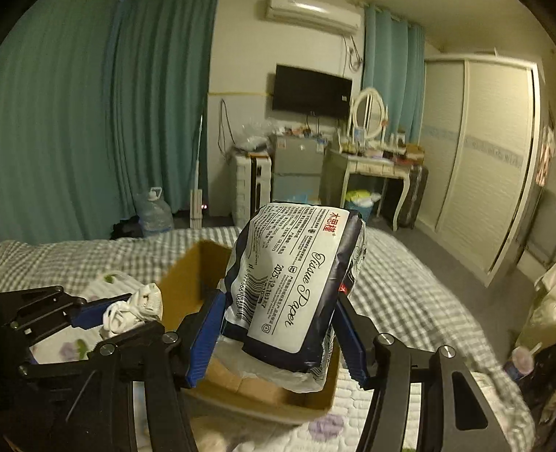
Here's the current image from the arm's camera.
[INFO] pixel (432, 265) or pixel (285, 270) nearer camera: pixel (285, 270)
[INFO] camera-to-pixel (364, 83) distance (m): 1.8
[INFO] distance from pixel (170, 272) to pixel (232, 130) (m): 1.8
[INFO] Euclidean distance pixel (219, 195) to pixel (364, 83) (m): 1.8
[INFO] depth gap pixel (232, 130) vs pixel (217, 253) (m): 1.5
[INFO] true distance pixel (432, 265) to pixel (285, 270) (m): 2.0
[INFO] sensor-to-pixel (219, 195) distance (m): 2.0
